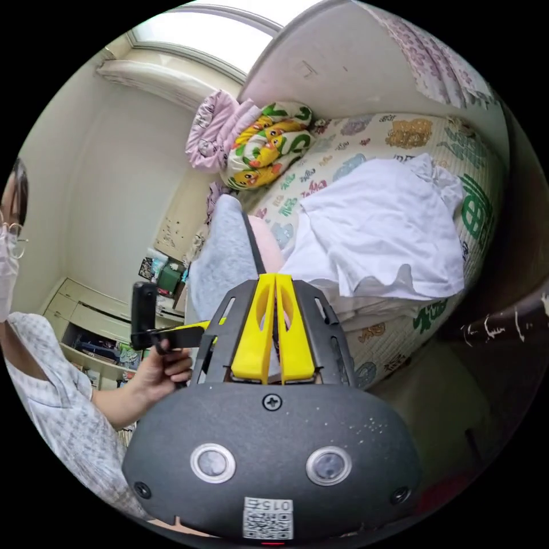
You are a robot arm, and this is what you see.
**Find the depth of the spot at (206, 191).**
242 cm

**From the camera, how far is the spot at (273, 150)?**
109 cm

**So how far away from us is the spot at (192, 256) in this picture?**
232 cm

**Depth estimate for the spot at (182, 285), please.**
259 cm

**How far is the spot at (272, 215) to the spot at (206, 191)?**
201 cm

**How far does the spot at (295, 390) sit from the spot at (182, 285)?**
305 cm

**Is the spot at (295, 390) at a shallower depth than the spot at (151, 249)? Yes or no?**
yes

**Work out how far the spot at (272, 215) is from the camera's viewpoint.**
119 cm

